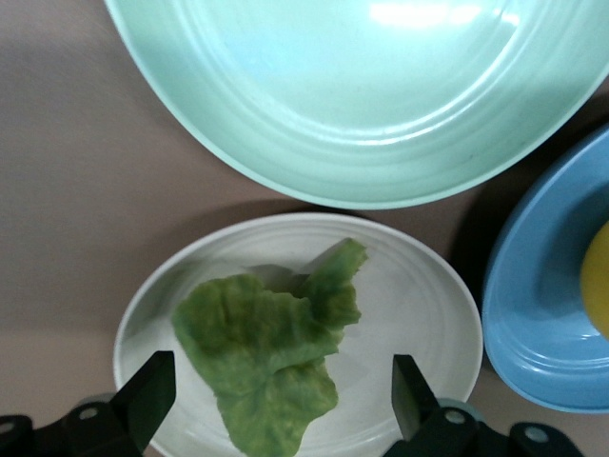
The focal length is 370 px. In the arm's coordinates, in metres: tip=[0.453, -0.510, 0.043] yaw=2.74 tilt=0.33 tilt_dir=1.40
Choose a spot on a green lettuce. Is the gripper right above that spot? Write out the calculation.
Green lettuce: at (270, 352)
Spot straight below the gripper: (283, 352)
Error right in the picture ≈ -0.006 m
Error up in the picture ≈ 0.001 m
Picture right, in the arm's axes = (cos(yaw), sin(yaw)) = (cos(2.74), sin(2.74)) = (-0.920, 0.391)
Picture up, in the arm's axes = (-sin(yaw), cos(yaw)) = (-0.391, -0.920)
Move = error right * picture right + error up * picture up = -0.006 * (-0.920, 0.391) + 0.001 * (-0.391, -0.920) = (0.005, -0.003) m
Target = tip + move = (0.453, -0.510) + (0.005, -0.003) = (0.458, -0.513) m
Length of the move = sqrt(0.005^2 + (-0.003)^2) = 0.006 m
Lined up (within 0.02 m)? 0.006 < 0.02, so yes
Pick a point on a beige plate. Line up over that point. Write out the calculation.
Beige plate: at (419, 295)
Spot straight below the gripper: (283, 352)
Error right in the picture ≈ 0.076 m
Error up in the picture ≈ 0.008 m
Picture right, in the arm's axes = (cos(yaw), sin(yaw)) = (cos(2.74), sin(2.74)) = (-0.920, 0.391)
Picture up, in the arm's axes = (-sin(yaw), cos(yaw)) = (-0.391, -0.920)
Move = error right * picture right + error up * picture up = 0.076 * (-0.920, 0.391) + 0.008 * (-0.391, -0.920) = (-0.073, 0.022) m
Target = tip + move = (0.453, -0.510) + (-0.073, 0.022) = (0.380, -0.488) m
Length of the move = sqrt((-0.073)^2 + 0.022^2) = 0.076 m
Lined up to begin with (within 0.02 m)? 0.076 >= 0.02, so no
